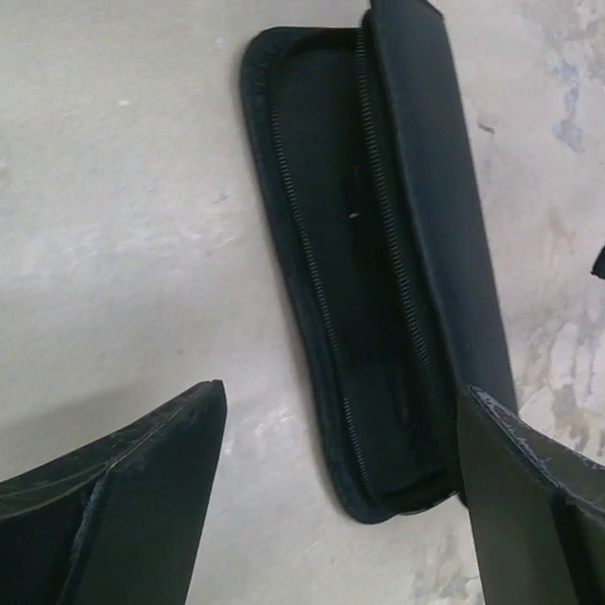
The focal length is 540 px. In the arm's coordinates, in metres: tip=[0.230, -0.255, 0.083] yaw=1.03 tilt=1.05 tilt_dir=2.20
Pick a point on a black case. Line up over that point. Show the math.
Black case: at (338, 93)
Going straight down, the gripper lands at: (238, 383)
Gap right in the picture ≈ 0.036 m
Gap up in the picture ≈ 0.119 m
Picture right, in the arm's axes = (cos(yaw), sin(yaw)) = (cos(1.03), sin(1.03)) = (0.515, 0.857)
Picture up, in the arm's axes = (-sin(yaw), cos(yaw)) = (-0.857, 0.515)
Move = gap right × picture right + gap up × picture up = 0.036 × (0.515, 0.857) + 0.119 × (-0.857, 0.515) = (-0.083, 0.092) m
Goal = tip + move = (0.230, -0.255) + (-0.083, 0.092) = (0.147, -0.163) m
Length of the move = √((-0.083)² + 0.092²) = 0.124 m
Lined up before the move (within 0.02 m)? 0.124 ≥ 0.02, so no
